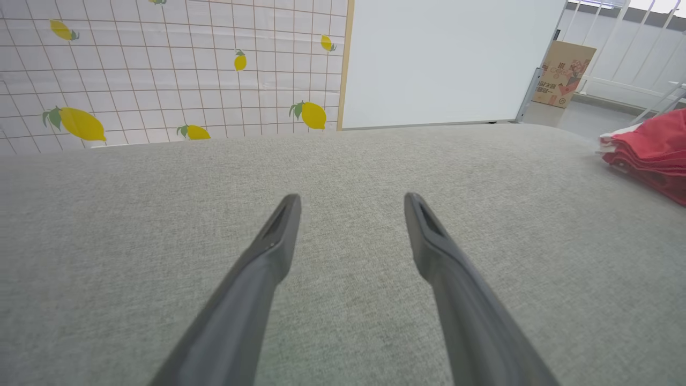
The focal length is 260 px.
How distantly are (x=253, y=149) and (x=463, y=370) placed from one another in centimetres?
24.3

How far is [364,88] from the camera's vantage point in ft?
3.20

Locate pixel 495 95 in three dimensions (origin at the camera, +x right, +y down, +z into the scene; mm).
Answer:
(756, -431, 1272)

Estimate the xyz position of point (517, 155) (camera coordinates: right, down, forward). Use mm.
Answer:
(215, -33, 316)

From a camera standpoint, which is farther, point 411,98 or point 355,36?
point 411,98

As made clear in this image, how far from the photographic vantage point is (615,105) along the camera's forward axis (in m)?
2.53

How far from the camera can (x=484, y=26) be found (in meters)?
1.03

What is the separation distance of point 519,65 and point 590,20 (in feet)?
7.53

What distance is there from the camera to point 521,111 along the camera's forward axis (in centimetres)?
140.7

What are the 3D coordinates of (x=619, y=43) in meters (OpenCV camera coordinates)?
(2.721, -1.368, 2.389)

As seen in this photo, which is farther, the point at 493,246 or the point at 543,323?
the point at 493,246

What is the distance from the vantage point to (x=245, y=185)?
7.95 inches

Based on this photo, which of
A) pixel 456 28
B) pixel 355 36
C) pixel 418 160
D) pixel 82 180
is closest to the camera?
pixel 82 180

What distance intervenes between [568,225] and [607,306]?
0.07 metres

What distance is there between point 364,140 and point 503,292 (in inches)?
8.32

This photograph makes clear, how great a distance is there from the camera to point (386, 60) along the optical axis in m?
0.95

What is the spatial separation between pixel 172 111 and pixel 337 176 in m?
0.65

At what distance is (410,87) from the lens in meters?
1.05

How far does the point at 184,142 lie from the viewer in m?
0.26

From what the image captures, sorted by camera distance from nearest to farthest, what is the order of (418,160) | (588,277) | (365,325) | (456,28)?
(365,325)
(588,277)
(418,160)
(456,28)

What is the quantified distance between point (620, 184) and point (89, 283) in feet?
1.55

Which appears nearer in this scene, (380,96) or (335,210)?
(335,210)

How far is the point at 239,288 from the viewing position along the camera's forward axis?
0.217ft
